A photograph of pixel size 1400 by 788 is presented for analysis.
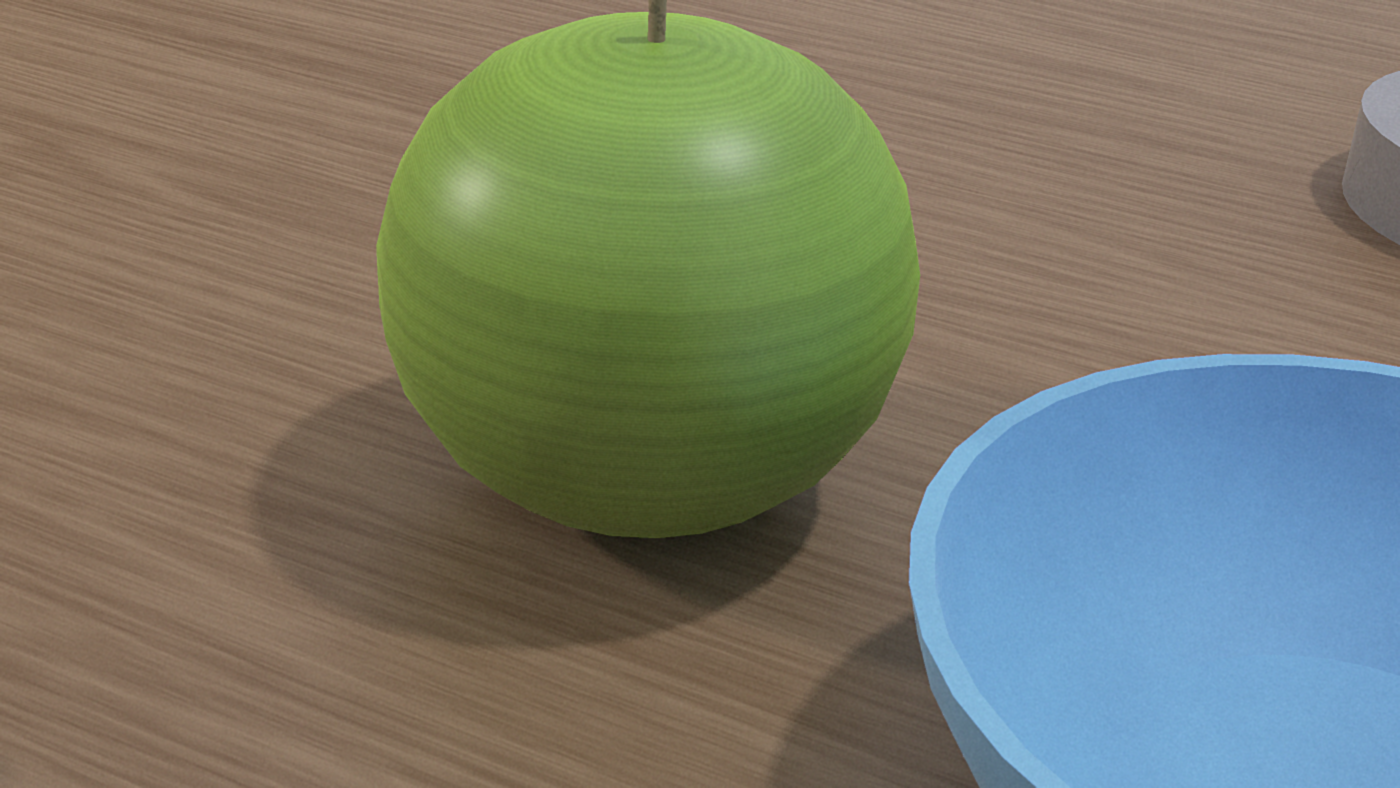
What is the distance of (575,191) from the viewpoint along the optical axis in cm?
25.2

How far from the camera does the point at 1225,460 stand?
27.7cm

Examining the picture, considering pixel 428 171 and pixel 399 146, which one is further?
pixel 399 146

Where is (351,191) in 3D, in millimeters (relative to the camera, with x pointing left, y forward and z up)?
(70, 392, 41)

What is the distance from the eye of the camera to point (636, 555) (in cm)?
29.1

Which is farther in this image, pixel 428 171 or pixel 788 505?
pixel 788 505

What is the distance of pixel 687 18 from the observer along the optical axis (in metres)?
0.282

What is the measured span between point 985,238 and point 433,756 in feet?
0.591

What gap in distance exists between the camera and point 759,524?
29.9 cm

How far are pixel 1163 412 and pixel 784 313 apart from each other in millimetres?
59

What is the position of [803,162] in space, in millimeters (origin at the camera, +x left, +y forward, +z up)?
(-14, 259, 31)

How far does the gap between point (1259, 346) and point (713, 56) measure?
0.137 metres

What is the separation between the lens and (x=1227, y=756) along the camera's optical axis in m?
0.252

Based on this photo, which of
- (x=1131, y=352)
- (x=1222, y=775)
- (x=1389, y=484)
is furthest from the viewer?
(x=1131, y=352)

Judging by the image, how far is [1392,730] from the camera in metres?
0.258

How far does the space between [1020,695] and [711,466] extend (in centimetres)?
5.1

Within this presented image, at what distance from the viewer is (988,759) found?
20.7 cm

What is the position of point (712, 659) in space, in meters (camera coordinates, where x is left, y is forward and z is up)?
(-0.002, 0.271, -0.037)

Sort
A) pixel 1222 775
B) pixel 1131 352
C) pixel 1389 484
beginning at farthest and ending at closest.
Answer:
pixel 1131 352
pixel 1389 484
pixel 1222 775

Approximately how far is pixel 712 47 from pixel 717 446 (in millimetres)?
56

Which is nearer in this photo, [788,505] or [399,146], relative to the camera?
[788,505]

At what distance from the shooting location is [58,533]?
0.951 feet
